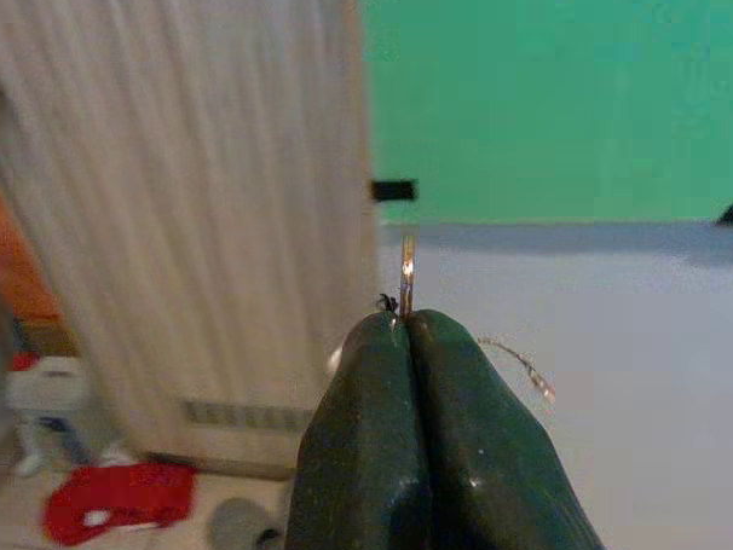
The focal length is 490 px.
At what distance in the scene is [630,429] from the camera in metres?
0.48

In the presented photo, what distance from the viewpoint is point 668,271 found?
38.7 centimetres

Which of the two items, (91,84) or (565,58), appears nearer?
(565,58)

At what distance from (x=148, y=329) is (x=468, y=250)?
57.0cm

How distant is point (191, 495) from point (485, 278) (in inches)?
29.72

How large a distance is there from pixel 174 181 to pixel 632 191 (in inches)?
20.20

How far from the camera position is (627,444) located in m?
0.49

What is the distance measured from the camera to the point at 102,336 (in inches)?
31.12

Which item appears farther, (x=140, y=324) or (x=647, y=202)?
(x=140, y=324)

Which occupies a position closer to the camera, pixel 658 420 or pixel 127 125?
pixel 658 420

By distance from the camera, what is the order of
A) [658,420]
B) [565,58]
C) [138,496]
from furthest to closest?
[138,496] → [658,420] → [565,58]

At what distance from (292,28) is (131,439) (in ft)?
2.55

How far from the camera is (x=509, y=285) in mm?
416

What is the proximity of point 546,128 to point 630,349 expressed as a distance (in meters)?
0.22

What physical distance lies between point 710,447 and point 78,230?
81.2 cm

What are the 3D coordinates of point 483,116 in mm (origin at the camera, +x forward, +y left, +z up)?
(340, -81, 110)

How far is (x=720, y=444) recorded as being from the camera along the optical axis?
47.6 centimetres

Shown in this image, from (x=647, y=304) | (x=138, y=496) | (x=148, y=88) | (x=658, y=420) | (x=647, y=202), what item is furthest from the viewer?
(x=138, y=496)

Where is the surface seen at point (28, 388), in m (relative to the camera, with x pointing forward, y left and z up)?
(0.901, 0.624, -0.210)

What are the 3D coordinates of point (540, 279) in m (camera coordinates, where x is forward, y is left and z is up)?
(0.409, -0.144, -0.004)

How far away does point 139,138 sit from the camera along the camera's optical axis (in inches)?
23.46

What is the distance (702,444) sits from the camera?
1.574ft

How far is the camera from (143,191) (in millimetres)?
638
